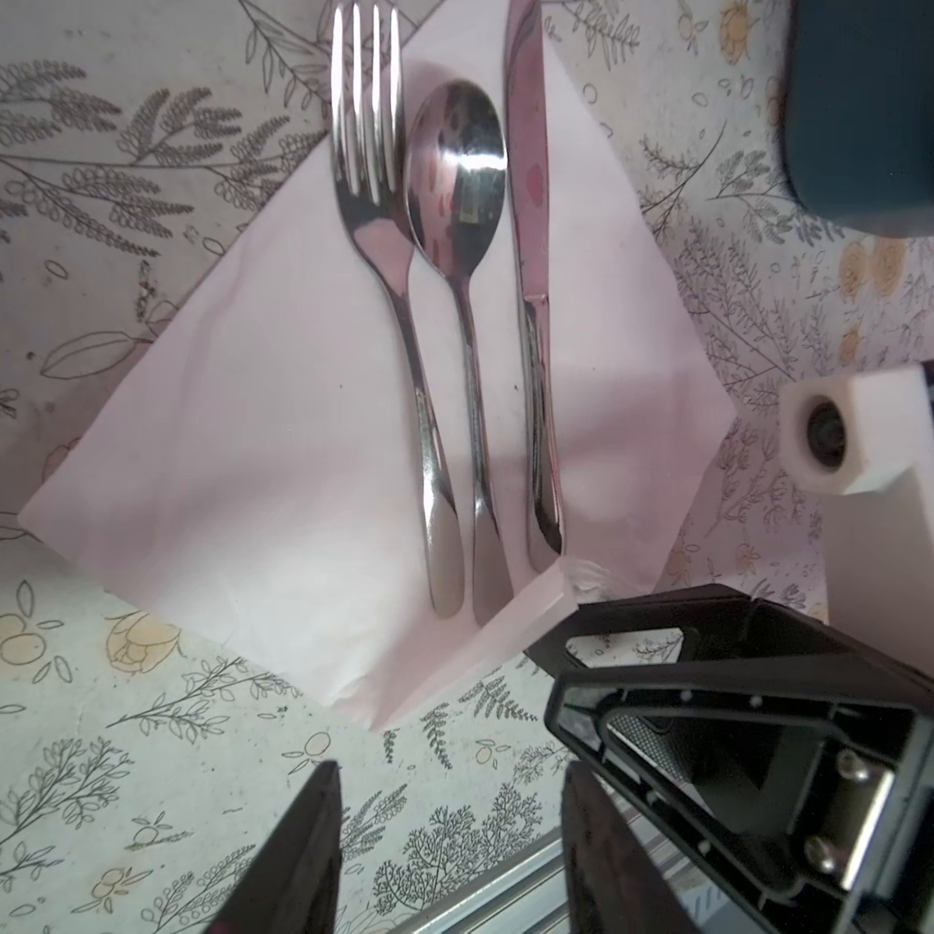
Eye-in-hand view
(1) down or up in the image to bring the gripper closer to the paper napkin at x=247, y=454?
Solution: Up
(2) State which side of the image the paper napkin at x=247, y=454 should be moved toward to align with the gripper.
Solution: Right
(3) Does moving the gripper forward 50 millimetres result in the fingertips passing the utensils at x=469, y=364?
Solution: No
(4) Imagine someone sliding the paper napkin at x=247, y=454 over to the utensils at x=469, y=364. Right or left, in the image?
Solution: Right
